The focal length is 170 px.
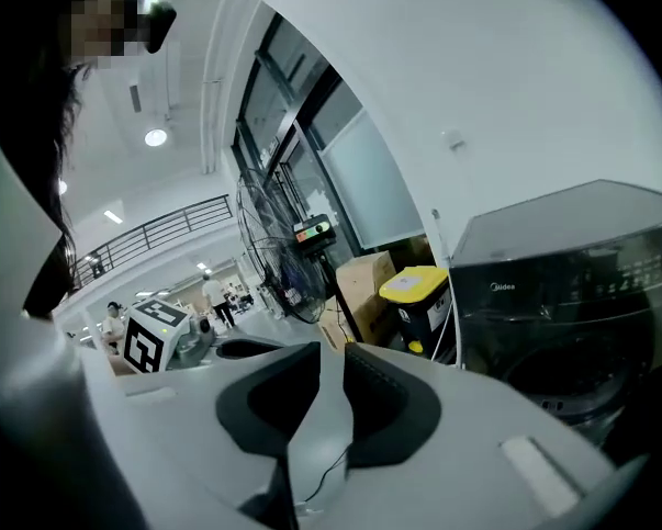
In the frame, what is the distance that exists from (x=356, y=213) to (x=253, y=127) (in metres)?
3.084

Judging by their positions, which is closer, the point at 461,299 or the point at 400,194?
the point at 461,299

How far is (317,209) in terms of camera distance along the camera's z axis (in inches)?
87.00

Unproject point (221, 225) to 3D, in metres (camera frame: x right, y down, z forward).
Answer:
(-3.035, -1.091, 4.075)

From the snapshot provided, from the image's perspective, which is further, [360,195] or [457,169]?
[360,195]

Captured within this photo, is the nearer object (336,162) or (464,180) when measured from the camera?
(464,180)

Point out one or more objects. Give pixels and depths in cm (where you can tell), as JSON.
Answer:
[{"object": "black pedestal fan", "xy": [271, 251]}, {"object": "yellow-lidded black bin", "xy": [414, 286], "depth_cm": 91.1}]

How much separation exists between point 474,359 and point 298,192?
2626 millimetres

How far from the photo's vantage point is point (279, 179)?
2.538m

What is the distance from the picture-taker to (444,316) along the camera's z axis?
35.83 inches

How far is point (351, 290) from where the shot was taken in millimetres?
1471

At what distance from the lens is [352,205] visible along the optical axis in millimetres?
1787

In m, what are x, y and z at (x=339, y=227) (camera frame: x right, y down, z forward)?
(0.108, -0.461, 2.022)

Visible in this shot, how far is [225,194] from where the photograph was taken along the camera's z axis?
13.942 ft

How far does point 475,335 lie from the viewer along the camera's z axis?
295 mm

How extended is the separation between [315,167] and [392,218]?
1085 millimetres

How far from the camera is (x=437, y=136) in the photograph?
2.249ft

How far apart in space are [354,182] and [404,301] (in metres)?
1.315
